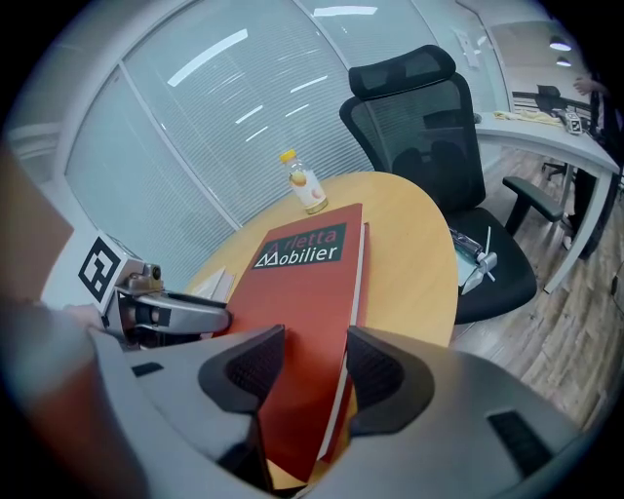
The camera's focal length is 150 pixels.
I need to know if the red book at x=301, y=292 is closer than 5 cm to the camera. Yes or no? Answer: no
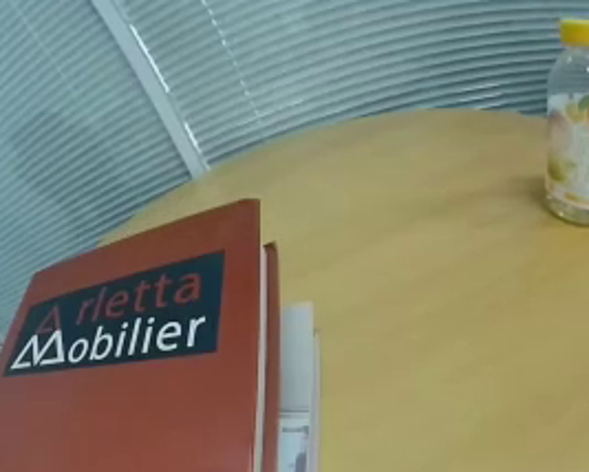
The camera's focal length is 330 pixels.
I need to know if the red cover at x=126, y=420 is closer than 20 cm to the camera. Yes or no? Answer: yes
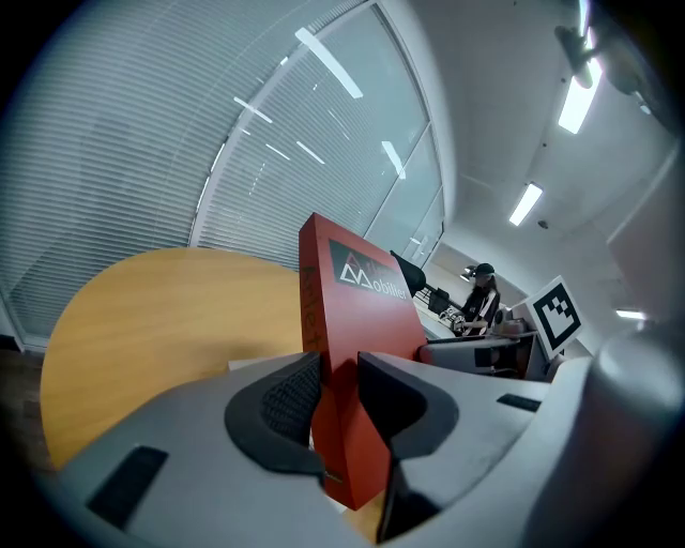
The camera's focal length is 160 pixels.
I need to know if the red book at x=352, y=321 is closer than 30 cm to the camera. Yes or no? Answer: yes
